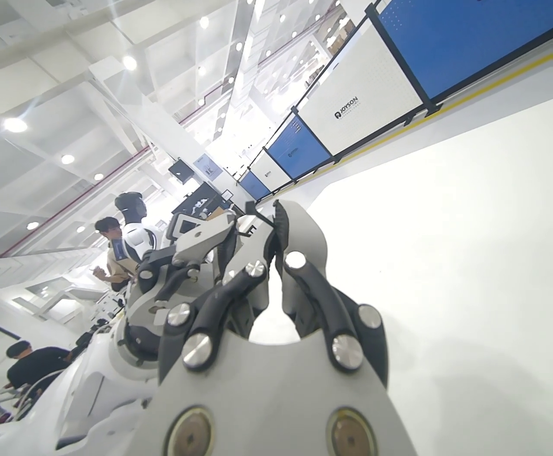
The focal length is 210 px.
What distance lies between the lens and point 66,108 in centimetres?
479.5

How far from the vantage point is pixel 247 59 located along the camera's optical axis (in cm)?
643.4

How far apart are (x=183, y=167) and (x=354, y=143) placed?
4451 millimetres

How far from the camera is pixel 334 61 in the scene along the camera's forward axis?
2.19m

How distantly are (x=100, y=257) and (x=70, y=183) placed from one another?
2.63m

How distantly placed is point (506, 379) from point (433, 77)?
253.2 cm

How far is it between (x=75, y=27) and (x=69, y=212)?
5.25m

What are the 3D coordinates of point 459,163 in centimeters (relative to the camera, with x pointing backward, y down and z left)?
(-30.5, -8.4, -28.0)

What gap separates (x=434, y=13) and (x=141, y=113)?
5.82 meters

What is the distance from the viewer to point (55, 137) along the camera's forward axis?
507.5 centimetres

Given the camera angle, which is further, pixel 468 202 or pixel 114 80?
pixel 114 80

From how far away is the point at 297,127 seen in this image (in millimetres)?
3169

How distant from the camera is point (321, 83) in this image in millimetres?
2455

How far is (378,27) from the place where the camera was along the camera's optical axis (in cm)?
176.5

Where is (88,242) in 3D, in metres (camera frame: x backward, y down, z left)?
(-6.742, 0.897, 6.773)

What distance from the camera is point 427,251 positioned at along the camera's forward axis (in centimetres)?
23.8

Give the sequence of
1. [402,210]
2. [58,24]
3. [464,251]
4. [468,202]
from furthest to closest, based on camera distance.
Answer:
1. [58,24]
2. [402,210]
3. [468,202]
4. [464,251]

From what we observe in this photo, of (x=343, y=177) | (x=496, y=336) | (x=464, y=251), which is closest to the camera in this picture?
(x=496, y=336)

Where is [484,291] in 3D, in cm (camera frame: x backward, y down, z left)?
(-17.1, 6.5, -18.0)

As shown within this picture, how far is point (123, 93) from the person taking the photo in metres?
4.63

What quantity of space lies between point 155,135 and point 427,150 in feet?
19.89

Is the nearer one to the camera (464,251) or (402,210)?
(464,251)

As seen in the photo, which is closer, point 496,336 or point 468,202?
point 496,336
